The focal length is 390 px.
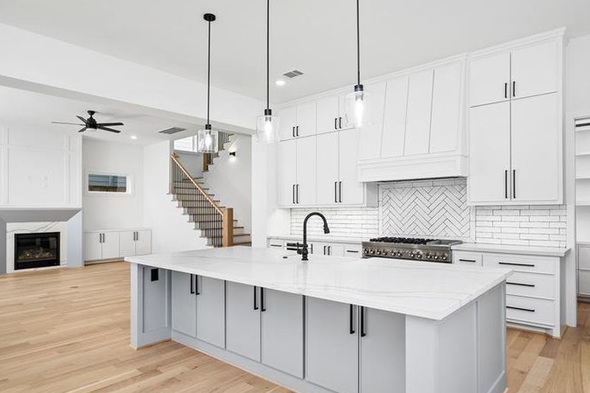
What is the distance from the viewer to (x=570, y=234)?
4.01 metres

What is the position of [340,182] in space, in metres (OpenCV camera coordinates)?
(0.63, -0.19, 5.50)

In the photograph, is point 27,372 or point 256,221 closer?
point 27,372

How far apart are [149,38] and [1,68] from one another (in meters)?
1.34

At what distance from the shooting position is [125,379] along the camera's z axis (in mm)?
2795

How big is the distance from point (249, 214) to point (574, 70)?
24.8ft

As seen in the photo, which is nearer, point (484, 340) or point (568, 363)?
point (484, 340)

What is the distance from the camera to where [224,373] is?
9.44ft

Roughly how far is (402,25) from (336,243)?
2.76 metres

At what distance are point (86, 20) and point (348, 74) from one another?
9.69 ft

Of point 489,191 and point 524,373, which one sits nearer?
point 524,373

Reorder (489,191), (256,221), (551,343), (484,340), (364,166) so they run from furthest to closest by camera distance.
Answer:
(256,221) > (364,166) > (489,191) > (551,343) > (484,340)

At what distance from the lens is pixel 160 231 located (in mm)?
9657

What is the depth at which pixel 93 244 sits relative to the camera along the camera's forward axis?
9.01 m

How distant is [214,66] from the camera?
4687mm

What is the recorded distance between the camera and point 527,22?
368 centimetres

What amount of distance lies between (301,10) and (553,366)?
3535mm

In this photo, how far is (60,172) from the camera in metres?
8.41

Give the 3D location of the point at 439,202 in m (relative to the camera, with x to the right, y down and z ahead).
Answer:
(1.82, 0.09, 4.94)

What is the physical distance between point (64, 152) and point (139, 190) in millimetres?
2139

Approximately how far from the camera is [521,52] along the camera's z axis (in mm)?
4044

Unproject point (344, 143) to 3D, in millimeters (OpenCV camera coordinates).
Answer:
(684, -723, 5480)

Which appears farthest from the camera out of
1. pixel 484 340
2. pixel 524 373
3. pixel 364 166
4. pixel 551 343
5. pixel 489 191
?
pixel 364 166
